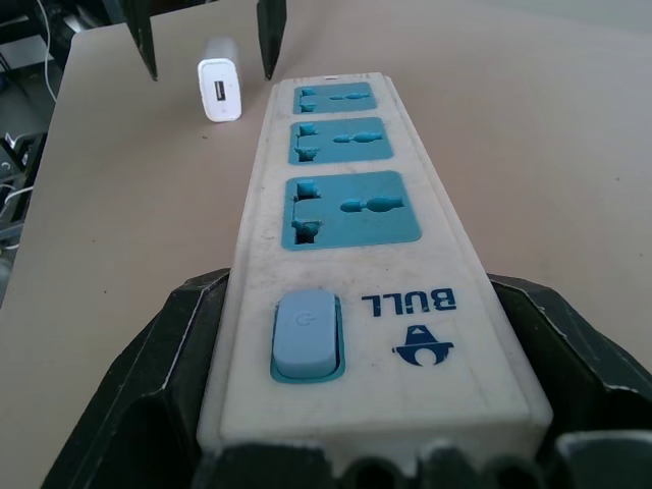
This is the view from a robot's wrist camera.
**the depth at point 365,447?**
6.1 cm

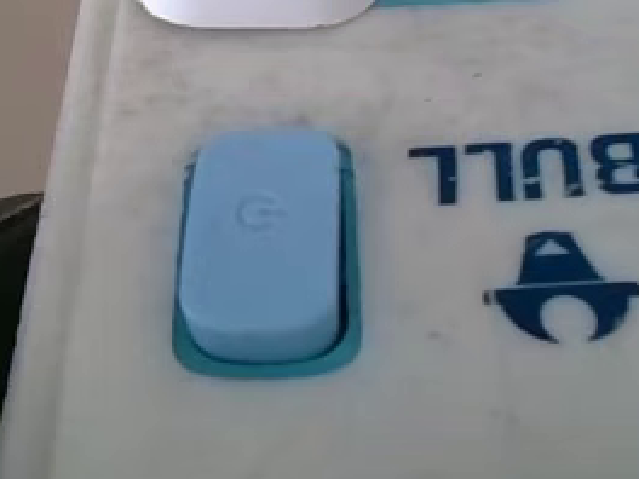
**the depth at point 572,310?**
7.0 cm

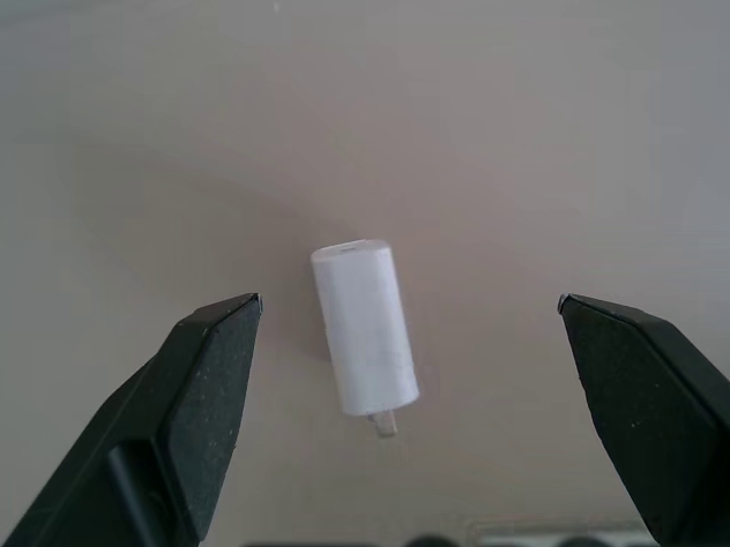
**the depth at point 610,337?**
8.2 cm

